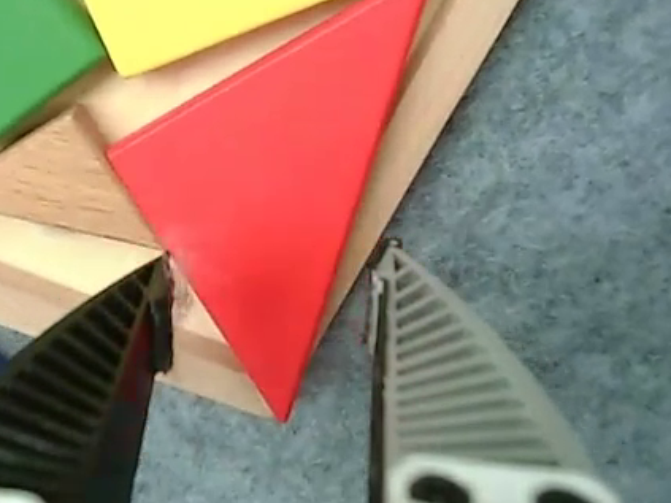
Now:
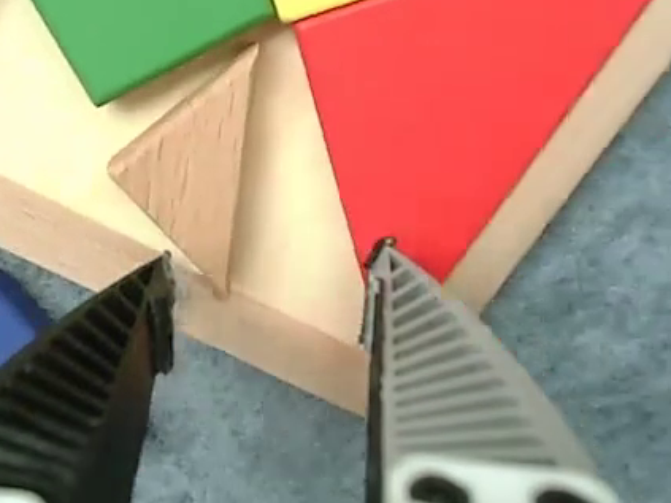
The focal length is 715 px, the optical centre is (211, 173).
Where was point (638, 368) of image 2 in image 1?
[530, 326]
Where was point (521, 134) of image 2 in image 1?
[369, 138]
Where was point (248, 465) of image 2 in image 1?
[191, 453]
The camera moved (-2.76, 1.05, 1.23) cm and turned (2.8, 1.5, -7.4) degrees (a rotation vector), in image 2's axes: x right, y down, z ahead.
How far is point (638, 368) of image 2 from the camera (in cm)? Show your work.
In image 1: (530, 326)
Lens distortion: small
With the camera's turn undone = (530, 326) rotated by (-2.8, -1.5, 7.4) degrees = (487, 400)
Disparity in x = 487 - 638 = -151 px
Pixels from centre = 487 - 211 = 276 px
Depth = (focal length × move right - pixels from centre × move ahead) / disparity = (715 × (-2.76) - 276 × 1.23) / (-151) = (-1973.4 - 339.48) / (-151) = -2312.88 / (-151) = 15.3 cm
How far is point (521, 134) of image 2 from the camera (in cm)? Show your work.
In image 1: (369, 138)
Lens distortion: small
With the camera's turn undone = (369, 138) rotated by (-2.8, -1.5, 7.4) degrees = (350, 192)
Disparity in x = 350 - 521 = -171 px
Pixels from centre = 350 - 211 = 139 px
Depth = (focal length × move right - pixels from centre × move ahead) / disparity = (715 × (-2.76) - 139 × 1.23) / (-171) = (-1973.4 - 170.97) / (-171) = -2144.37 / (-171) = 12.5 cm
